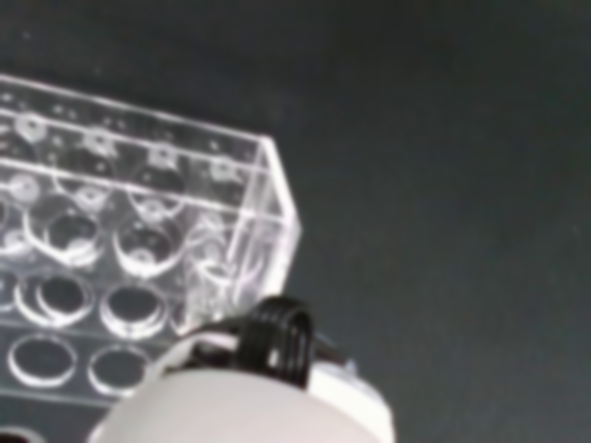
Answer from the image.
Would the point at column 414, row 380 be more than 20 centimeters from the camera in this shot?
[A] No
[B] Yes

[B] Yes

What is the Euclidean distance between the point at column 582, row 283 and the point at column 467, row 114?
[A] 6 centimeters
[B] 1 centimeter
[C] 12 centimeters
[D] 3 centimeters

[C] 12 centimeters

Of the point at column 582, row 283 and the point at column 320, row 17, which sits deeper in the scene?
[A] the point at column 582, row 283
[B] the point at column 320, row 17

[A] the point at column 582, row 283

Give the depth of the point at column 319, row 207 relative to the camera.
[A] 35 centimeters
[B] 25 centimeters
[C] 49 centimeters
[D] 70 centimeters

[B] 25 centimeters

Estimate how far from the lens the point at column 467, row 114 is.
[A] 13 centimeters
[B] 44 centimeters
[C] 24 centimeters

[C] 24 centimeters

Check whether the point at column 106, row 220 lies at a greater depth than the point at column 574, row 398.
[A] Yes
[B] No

[B] No

